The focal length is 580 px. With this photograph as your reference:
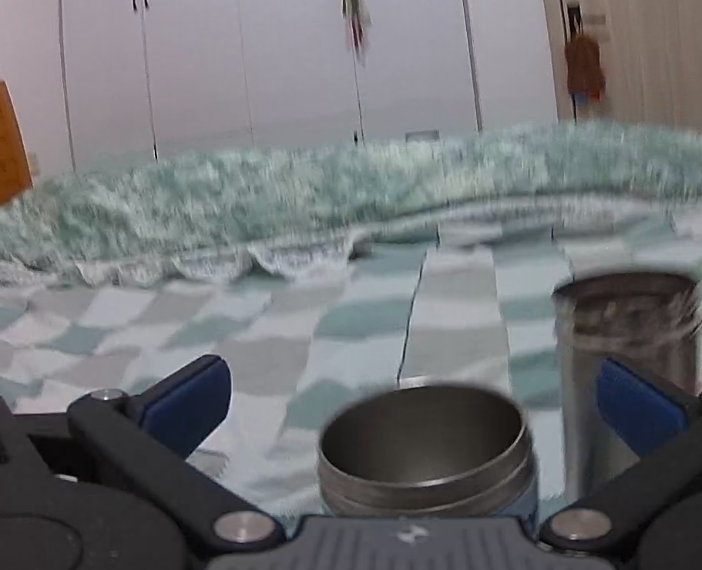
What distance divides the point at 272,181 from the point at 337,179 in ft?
0.460

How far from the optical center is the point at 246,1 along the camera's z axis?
1981mm

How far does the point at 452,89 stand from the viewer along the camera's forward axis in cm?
197.2

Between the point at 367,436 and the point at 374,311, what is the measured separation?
427 millimetres

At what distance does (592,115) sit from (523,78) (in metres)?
0.298

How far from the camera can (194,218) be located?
1064 mm

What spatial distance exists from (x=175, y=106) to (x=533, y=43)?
1402mm

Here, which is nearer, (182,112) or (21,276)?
(21,276)

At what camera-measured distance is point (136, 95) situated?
214.5 centimetres

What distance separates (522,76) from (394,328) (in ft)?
5.442

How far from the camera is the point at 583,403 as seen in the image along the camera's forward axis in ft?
0.671

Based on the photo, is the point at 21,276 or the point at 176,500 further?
the point at 21,276

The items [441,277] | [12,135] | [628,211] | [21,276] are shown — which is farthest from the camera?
[12,135]

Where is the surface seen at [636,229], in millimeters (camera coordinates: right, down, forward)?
(426, -76, 783)

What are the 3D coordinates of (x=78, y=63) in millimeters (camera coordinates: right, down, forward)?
(-1201, -904, 2146)

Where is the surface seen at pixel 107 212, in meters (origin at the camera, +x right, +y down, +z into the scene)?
(-0.495, -0.133, 1.086)

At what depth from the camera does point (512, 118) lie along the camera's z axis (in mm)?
1970

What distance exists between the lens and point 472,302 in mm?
629

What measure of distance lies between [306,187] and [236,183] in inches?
6.67

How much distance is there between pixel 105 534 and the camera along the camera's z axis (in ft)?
0.196

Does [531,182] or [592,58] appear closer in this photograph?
[531,182]

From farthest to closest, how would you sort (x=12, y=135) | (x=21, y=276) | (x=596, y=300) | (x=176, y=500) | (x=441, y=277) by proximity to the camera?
(x=12, y=135)
(x=21, y=276)
(x=441, y=277)
(x=596, y=300)
(x=176, y=500)

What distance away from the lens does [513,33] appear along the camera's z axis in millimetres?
1886
